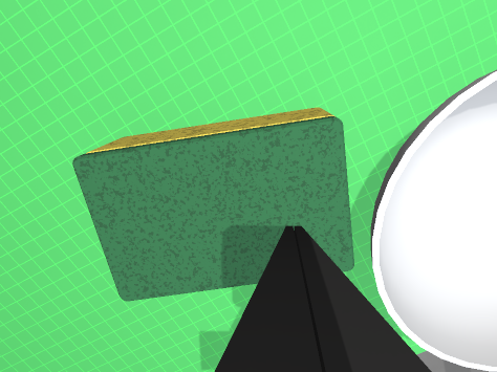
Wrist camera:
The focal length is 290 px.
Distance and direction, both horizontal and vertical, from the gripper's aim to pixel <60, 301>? left by 136 mm / down by 76 mm
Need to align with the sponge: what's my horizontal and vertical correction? left by 30 mm / up by 8 mm
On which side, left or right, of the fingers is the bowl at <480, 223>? right
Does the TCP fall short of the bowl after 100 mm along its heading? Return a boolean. false
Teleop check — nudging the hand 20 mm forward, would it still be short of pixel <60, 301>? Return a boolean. true
